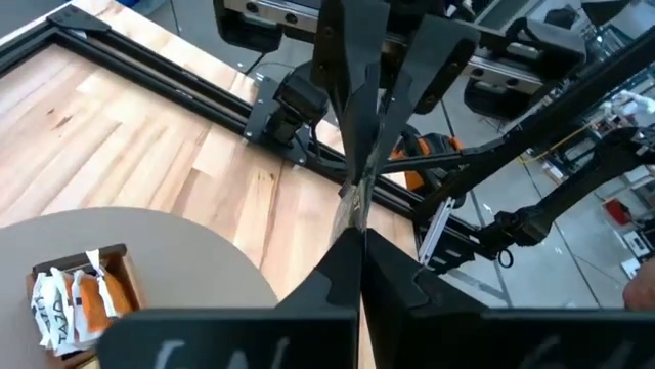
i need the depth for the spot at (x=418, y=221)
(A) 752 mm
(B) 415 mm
(A)
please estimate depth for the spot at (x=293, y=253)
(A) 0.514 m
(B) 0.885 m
(A)
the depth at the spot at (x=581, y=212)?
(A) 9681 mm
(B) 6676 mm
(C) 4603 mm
(C)
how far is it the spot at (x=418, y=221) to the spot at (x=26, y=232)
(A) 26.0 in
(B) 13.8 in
(A)
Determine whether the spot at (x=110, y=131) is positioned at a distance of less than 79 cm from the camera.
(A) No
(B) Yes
(B)
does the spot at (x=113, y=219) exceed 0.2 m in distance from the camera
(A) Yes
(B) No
(A)
